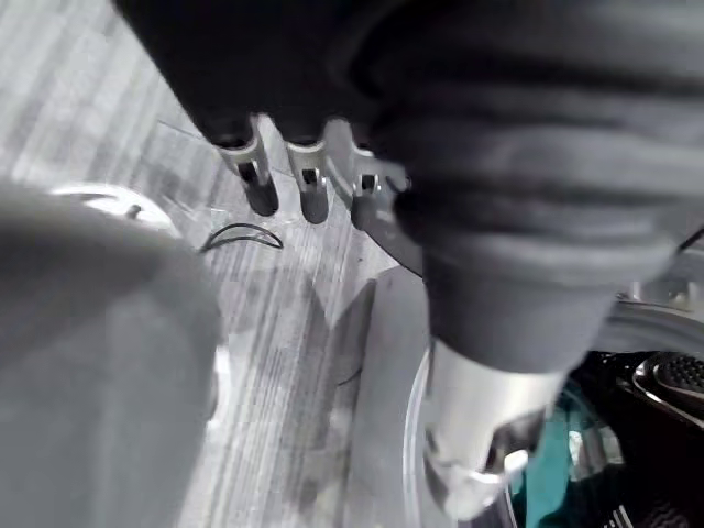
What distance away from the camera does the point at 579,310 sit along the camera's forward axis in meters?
0.06

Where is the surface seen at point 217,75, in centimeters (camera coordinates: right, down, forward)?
(-3.0, -4.1, 6.9)

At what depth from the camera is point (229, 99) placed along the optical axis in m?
0.08

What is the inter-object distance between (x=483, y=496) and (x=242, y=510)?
573 millimetres

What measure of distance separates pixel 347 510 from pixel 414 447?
23.2cm

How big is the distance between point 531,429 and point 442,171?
63 mm

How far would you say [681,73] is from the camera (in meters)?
0.04

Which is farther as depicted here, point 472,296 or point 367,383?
point 367,383

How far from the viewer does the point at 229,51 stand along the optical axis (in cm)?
6.4

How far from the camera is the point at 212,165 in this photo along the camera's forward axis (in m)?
0.57

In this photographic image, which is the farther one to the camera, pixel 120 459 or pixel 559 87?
pixel 120 459

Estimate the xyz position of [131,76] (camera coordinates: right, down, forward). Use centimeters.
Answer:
(-37.0, -32.0, 53.7)

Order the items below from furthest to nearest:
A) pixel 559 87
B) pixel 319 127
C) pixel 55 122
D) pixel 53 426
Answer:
pixel 55 122 > pixel 53 426 > pixel 319 127 > pixel 559 87

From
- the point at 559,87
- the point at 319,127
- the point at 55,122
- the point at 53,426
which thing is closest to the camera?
the point at 559,87

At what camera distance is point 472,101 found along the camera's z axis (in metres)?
0.05

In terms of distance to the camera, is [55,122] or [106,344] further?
[55,122]

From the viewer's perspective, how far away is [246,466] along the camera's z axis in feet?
1.74

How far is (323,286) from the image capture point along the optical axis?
0.63m

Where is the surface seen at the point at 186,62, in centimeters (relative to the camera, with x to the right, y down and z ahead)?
(-3.4, -4.1, 6.4)

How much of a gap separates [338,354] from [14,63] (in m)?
0.67

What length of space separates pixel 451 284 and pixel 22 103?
0.69m

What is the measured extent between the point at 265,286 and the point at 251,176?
46.2 cm

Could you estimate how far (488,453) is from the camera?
0.260 feet
